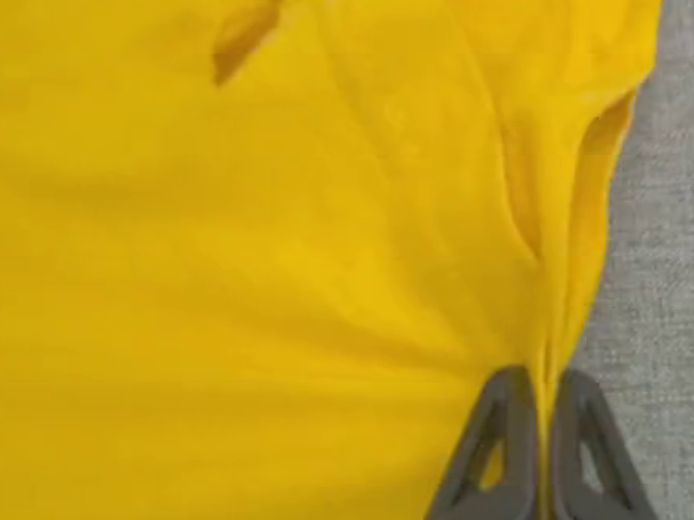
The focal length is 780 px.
Let me know the depth of the spot at <2, 514>. Roughly is fine. Spell it out.
Answer:
Five inches.
I'd like the distance from the camera to the spot at <603, 203>. Roughly is fine. Spell it out.
Answer:
Five inches.
Depth estimate for the spot at <481, 79>, please. Roughly is fine. Spell it out.
Answer:
Five inches.
